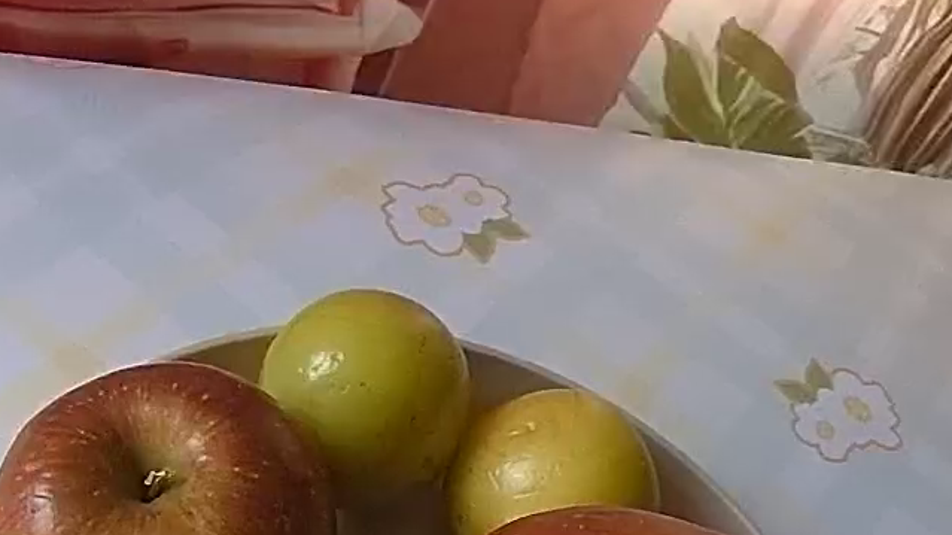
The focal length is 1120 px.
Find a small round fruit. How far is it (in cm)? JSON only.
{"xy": [549, 450], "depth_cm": 23.1}
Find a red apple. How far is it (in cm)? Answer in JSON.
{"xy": [160, 517], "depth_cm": 17.1}
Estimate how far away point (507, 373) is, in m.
0.26
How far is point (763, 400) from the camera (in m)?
0.34
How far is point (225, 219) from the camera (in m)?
0.30
